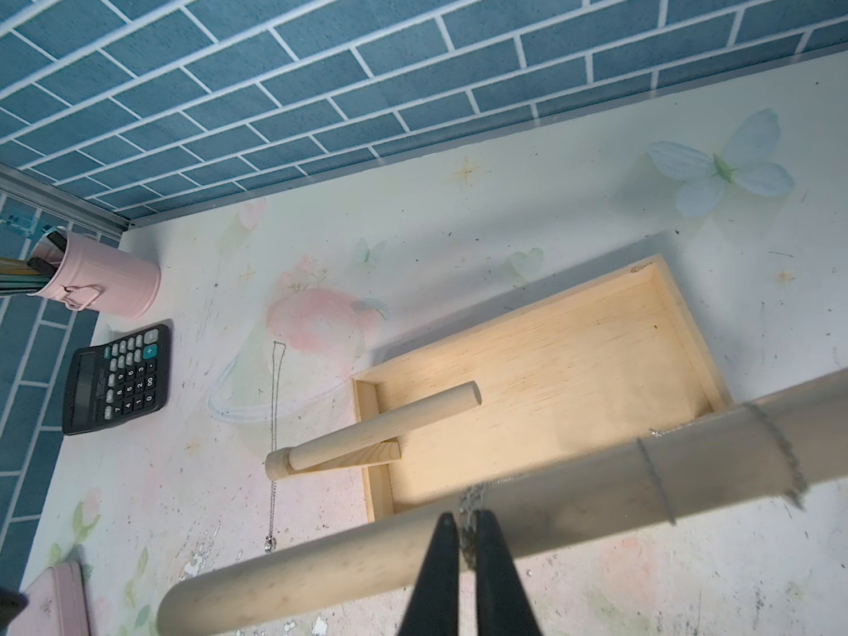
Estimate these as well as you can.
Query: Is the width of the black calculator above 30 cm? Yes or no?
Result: No.
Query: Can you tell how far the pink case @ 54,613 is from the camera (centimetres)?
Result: 45.0
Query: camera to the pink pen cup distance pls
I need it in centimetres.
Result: 53.1
